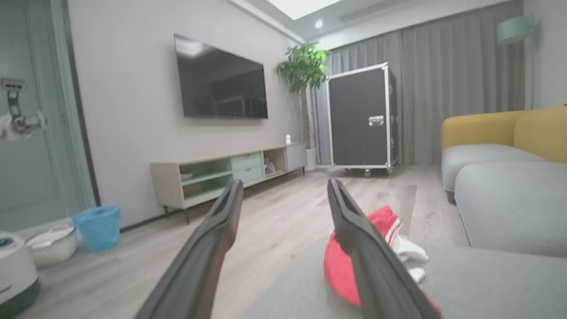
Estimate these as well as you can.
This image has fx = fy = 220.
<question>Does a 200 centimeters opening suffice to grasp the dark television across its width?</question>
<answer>yes</answer>
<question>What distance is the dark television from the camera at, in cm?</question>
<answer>~227 centimeters</answer>
